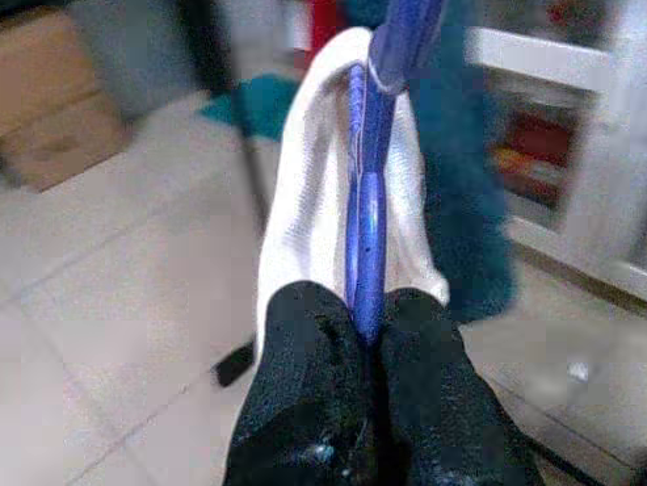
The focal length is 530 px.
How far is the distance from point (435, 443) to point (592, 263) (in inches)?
42.18

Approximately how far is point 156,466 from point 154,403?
4.93 inches

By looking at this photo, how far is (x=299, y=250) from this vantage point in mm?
134

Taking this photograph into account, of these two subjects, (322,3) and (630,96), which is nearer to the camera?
(322,3)

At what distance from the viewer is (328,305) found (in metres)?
0.08

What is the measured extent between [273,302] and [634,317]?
1.11 m

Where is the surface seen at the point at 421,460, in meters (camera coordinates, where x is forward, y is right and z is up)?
(0.059, 0.011, -0.025)

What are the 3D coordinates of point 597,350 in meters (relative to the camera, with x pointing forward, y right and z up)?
(0.970, 0.502, -0.196)

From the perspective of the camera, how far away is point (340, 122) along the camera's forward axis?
13.7 centimetres

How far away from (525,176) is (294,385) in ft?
3.88

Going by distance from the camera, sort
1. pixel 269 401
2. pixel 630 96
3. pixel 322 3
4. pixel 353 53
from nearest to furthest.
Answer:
pixel 269 401 → pixel 353 53 → pixel 322 3 → pixel 630 96

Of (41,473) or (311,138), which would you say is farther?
(41,473)

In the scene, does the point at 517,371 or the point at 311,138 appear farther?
the point at 517,371

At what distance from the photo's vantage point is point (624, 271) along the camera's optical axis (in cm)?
96.7

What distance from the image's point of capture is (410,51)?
73 mm

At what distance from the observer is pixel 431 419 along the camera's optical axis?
0.06 meters

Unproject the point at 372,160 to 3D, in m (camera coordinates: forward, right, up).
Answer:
(0.093, 0.008, 0.014)

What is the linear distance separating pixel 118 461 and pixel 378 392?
39.45 inches

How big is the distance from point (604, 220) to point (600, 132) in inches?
6.51

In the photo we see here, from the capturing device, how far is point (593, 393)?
2.988ft

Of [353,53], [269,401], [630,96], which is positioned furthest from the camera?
[630,96]

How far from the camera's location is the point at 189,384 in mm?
1021

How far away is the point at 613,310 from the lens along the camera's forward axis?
40.64 inches
